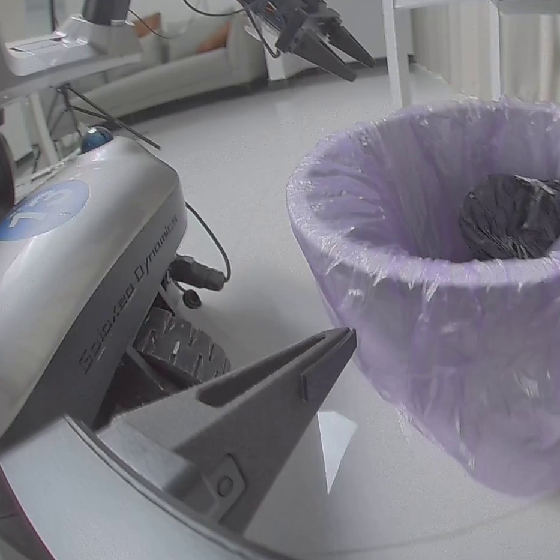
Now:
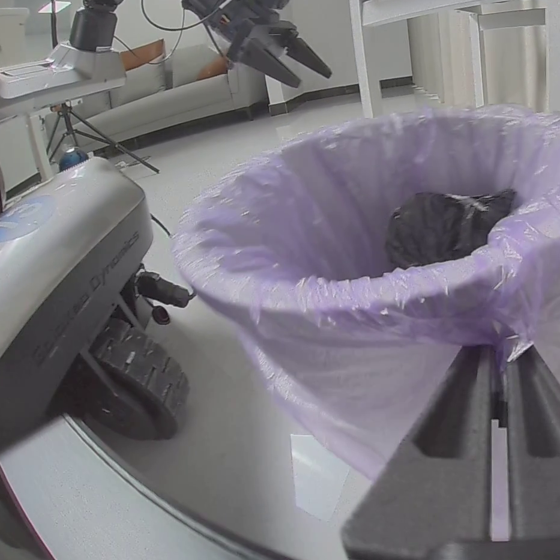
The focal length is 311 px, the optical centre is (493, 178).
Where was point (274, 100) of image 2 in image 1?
[274, 76]
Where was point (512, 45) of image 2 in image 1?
[529, 31]
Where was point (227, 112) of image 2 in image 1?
[226, 87]
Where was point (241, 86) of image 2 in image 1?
[240, 61]
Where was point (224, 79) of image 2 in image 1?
[224, 53]
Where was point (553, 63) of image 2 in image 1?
out of view
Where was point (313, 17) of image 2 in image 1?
out of view
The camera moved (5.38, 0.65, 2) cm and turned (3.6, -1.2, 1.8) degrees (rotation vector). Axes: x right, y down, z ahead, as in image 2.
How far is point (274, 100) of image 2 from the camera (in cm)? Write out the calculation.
Match in image 1: (274, 76)
Lens distortion: too large to triangulate
Depth by eye: about 212.5 cm
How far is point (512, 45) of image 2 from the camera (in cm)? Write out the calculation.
Match in image 1: (529, 31)
Lens distortion: too large to triangulate
Depth by eye: about 86.3 cm
